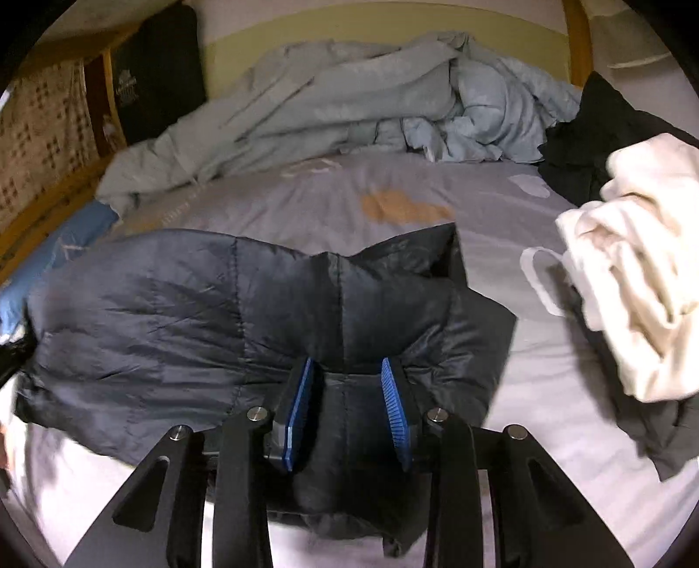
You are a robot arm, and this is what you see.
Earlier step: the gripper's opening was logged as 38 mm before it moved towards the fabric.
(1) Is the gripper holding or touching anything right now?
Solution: Yes, its fingers appear to be touching the dark quilted fabric in front of them.
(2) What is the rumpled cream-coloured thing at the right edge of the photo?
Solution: A bunched-up piece of cream fabric
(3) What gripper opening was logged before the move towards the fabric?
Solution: The logged gripper opening was 38 mm.
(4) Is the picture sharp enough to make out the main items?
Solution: Yes, the main items are clear enough to make out, though the image looks a little soft.
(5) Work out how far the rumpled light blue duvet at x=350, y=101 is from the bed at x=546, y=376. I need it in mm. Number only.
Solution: 607
